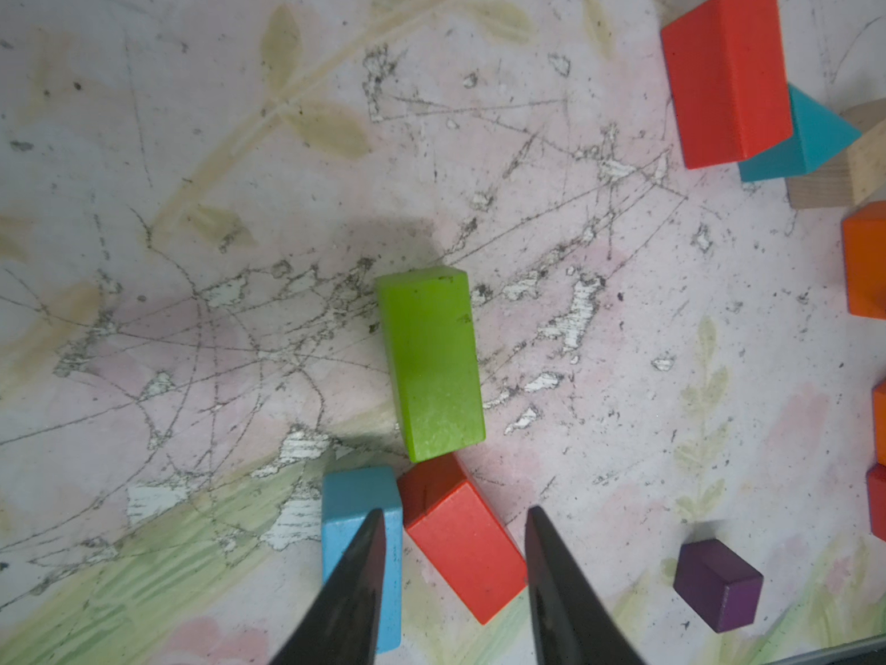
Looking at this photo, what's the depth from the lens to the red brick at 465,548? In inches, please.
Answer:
5.9 in.
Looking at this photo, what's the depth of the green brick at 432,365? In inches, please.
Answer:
5.3 in.
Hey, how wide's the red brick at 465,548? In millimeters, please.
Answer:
Roughly 30 mm.
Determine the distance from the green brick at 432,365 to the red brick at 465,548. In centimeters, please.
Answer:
Around 7.2 cm.
